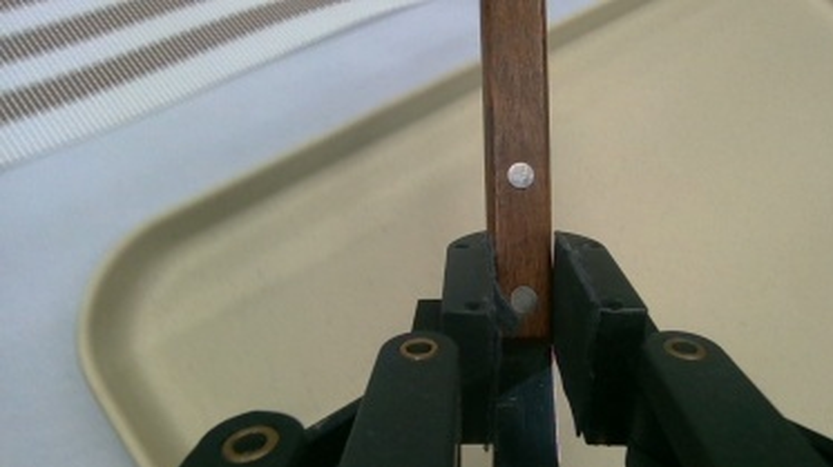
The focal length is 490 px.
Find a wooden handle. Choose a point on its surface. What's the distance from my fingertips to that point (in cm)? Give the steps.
Where the fingertips would meet: pixel (516, 277), depth ≈ 11.2 cm
Wooden handle: pixel (521, 155), depth ≈ 10.1 cm
Forward = object depth - fingertip depth = 10.1 - 11.2 = -1.1 cm
Right of the fingertips ≈ 0.0 cm
Down from the fingertips ≈ -2.6 cm
Straight-line distance = √(forward² + right² + down²) = √((-1.1)² + 0.0² + (-2.6)²) = 2.8 cm
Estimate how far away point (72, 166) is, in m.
0.148
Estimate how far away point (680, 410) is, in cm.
6.1
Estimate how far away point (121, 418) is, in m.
0.113
